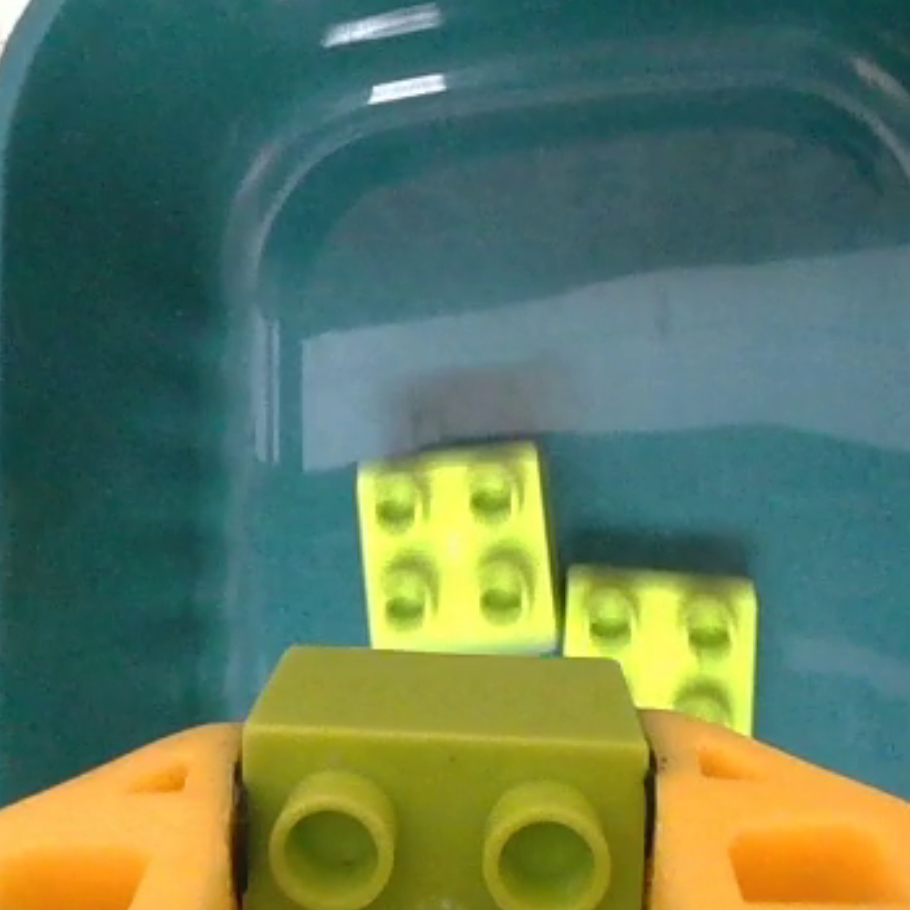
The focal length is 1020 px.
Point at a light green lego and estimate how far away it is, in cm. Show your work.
Position in the image: (447, 804)
Edges: (246, 830), (645, 830)
Size in the image = 645 - 246 = 399 px
Real size ~ 2.8 cm
Depth = focal length * real size / size in the image = 1020 * 2.8 / 399 = 7.2 cm
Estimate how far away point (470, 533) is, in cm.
17.2
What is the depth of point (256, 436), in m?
0.20
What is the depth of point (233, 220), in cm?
19.3
